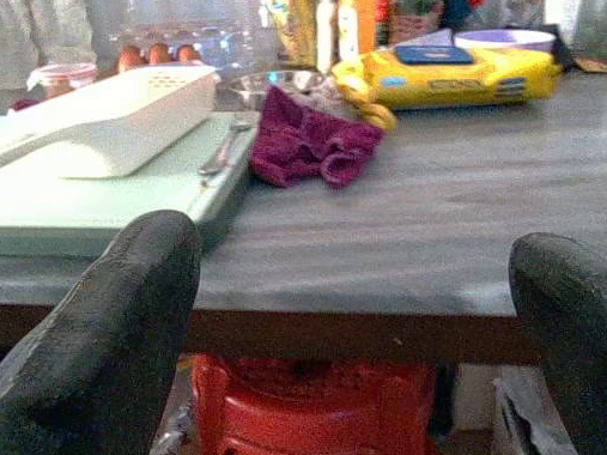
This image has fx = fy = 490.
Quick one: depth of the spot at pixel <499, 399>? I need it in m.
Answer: Estimated at 0.823 m.
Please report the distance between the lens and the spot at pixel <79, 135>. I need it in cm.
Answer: Around 36.3 cm.
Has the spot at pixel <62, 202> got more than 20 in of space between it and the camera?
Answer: no
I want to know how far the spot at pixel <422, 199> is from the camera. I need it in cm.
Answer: Maybe 37.9 cm.
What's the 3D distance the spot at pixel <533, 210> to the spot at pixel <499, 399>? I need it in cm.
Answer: About 59.0 cm.
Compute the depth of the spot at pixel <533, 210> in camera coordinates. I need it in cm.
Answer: Roughly 35.0 cm.
